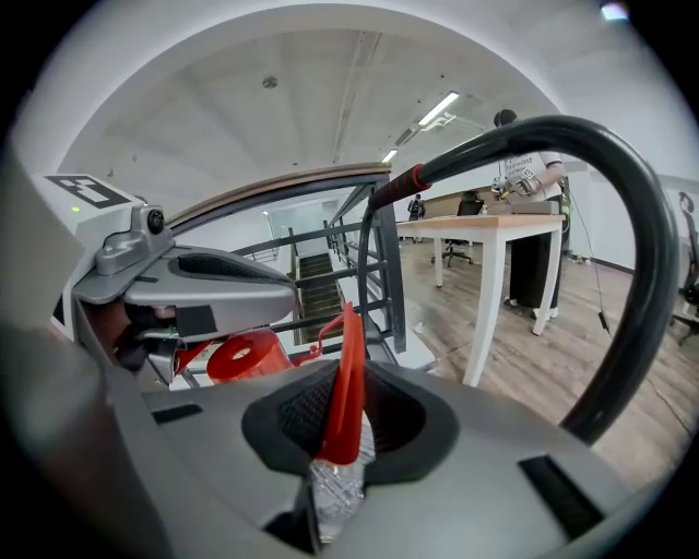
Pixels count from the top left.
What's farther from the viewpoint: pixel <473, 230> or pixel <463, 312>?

Pixel <463, 312>

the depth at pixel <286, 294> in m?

0.11 m

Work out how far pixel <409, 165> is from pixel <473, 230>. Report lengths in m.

7.03 m

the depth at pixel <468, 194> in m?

1.81 m

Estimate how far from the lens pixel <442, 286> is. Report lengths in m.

1.78 m

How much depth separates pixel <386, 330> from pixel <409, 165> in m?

4.73 m

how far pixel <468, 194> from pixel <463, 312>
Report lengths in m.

1.66 m

